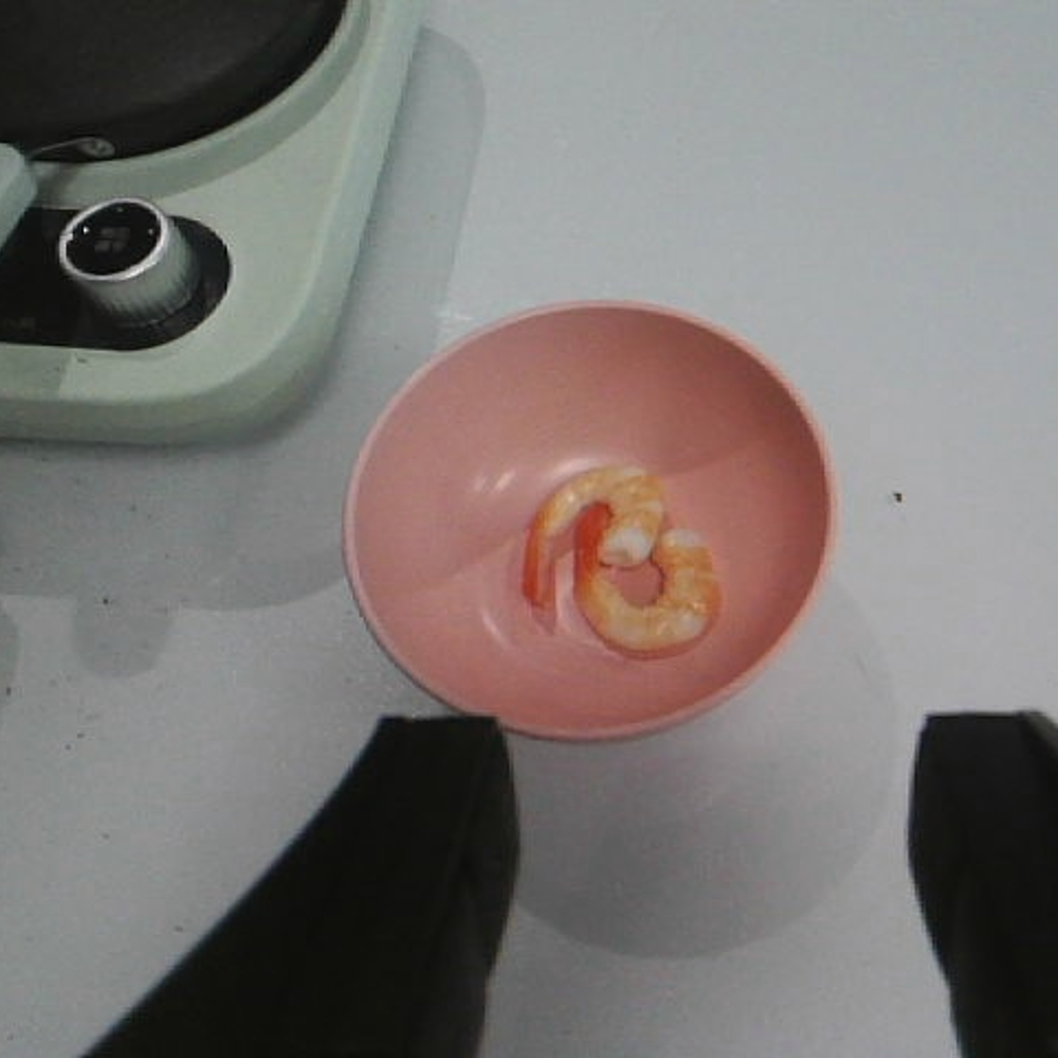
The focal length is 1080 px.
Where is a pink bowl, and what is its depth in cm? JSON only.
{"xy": [558, 391], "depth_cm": 34.1}
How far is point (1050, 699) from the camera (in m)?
0.331
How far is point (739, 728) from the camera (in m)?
0.327
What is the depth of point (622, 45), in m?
0.468
